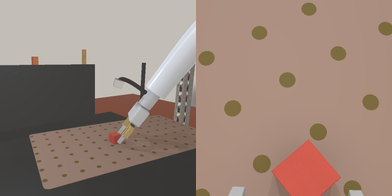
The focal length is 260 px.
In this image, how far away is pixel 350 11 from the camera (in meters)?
0.23

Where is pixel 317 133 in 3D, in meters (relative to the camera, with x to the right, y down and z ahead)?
(0.018, 0.027, 0.199)

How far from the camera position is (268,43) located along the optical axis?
0.723ft

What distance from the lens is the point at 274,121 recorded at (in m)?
0.20

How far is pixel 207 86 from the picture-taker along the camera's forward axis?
0.684ft

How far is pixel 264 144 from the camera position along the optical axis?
0.20 meters

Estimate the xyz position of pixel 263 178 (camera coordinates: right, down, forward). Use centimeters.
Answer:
(-2.2, 5.8, 18.9)

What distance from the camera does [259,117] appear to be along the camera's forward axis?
20.2 centimetres

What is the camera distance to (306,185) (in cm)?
15.8

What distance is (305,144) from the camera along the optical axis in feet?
0.54

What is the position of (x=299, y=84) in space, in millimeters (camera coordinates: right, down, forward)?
(5, -10, 210)

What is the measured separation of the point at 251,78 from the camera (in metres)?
0.21
